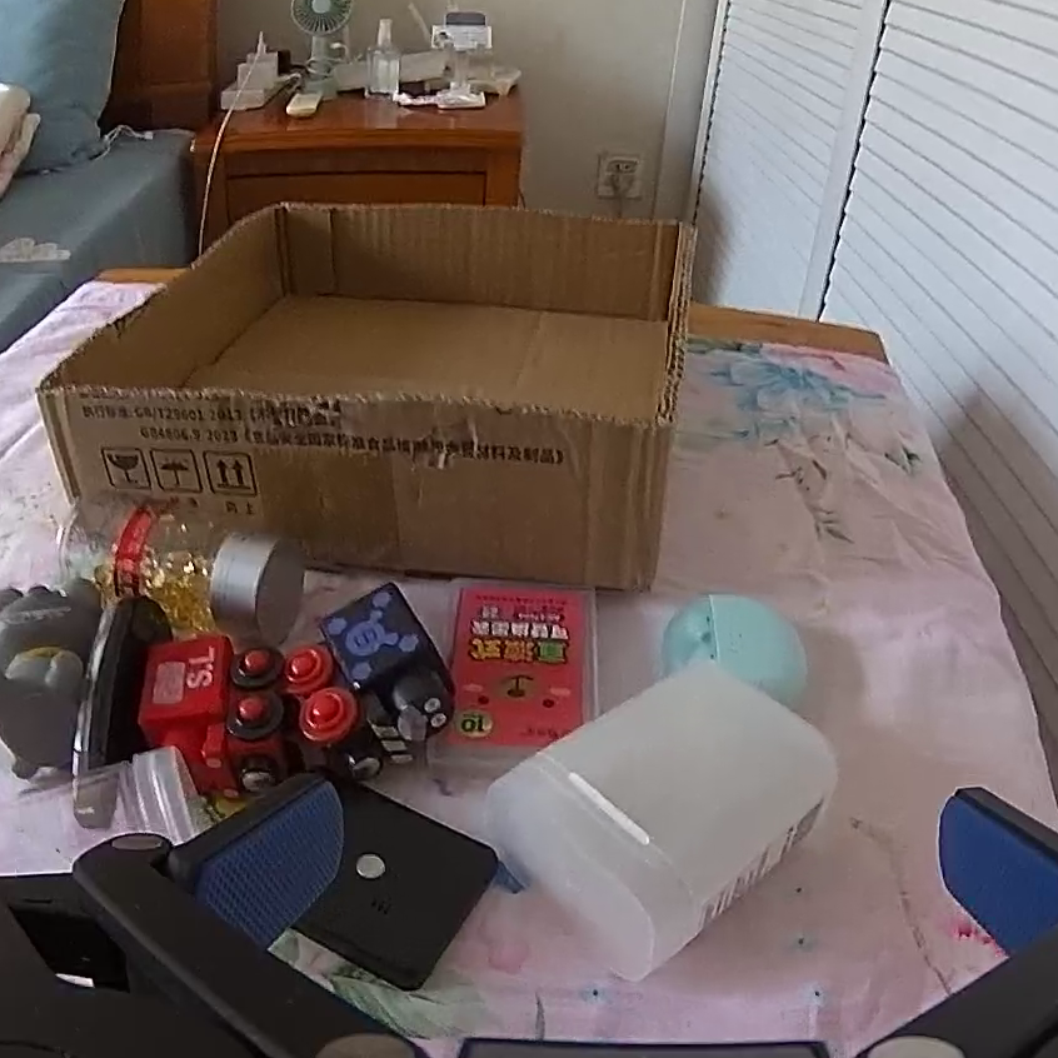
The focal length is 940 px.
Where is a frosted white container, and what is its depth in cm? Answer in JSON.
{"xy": [664, 806], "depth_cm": 24.0}
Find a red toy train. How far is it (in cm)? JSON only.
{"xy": [251, 718], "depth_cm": 26.1}
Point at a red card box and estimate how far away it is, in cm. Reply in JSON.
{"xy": [523, 680], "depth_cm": 31.4}
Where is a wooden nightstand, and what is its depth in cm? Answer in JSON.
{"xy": [377, 155], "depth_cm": 115.2}
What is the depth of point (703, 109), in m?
1.496
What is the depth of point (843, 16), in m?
0.867
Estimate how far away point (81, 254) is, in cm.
84.9
